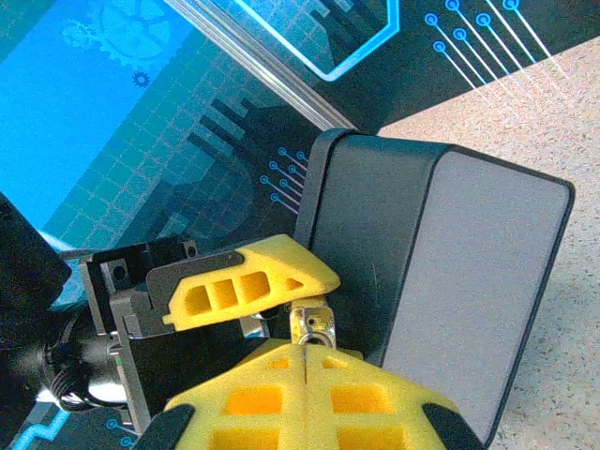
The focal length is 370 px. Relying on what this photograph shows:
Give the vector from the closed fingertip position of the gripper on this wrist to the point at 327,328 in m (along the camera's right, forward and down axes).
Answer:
(0.008, 0.035, 0.000)

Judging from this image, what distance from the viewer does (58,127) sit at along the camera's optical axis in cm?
62.7

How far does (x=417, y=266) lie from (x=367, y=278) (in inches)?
0.78

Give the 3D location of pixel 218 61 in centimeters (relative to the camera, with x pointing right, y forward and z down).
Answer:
(-16.6, 73.3, -33.6)

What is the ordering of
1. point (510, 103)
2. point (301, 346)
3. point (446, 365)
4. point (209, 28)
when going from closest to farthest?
1. point (301, 346)
2. point (446, 365)
3. point (510, 103)
4. point (209, 28)

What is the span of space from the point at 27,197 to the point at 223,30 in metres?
0.462

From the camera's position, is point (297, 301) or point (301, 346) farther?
point (297, 301)

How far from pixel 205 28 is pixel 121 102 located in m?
0.218

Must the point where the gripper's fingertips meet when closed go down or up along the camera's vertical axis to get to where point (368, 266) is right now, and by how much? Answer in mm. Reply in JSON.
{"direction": "up", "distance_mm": 20}

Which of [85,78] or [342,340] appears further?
[85,78]

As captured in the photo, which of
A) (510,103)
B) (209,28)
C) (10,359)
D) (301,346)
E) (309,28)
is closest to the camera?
(301,346)

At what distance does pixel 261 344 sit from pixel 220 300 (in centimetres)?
3.7

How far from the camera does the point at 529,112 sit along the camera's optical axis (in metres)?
0.419

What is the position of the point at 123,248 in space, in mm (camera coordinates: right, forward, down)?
(-79, 161, 9)

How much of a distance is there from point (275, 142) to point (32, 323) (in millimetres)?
641

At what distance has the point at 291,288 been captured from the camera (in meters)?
0.136

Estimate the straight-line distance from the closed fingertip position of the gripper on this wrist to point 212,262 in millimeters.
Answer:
59

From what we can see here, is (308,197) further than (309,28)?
No

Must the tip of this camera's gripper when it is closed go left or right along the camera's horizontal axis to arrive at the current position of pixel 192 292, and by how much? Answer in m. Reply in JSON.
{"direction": "left", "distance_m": 0.043}

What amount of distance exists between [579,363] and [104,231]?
26.89 inches

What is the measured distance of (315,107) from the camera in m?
0.783

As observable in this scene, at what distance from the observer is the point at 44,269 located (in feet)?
0.615

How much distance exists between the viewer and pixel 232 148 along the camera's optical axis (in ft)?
2.445

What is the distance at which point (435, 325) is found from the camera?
0.478ft

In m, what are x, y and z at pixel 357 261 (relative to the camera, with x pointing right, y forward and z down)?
(0.023, 0.148, 0.013)

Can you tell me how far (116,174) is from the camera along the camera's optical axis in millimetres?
663

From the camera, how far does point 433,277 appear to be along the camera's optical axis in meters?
0.139
